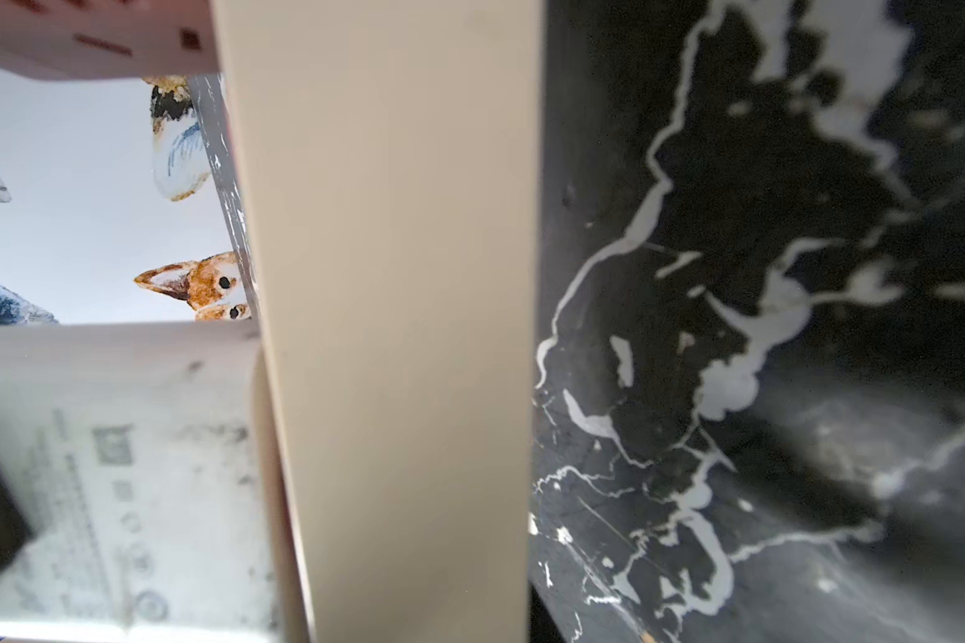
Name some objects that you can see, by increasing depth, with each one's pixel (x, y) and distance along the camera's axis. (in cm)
- dog picture: [181, 166], 43.2 cm
- dog picture: [213, 287], 52.7 cm

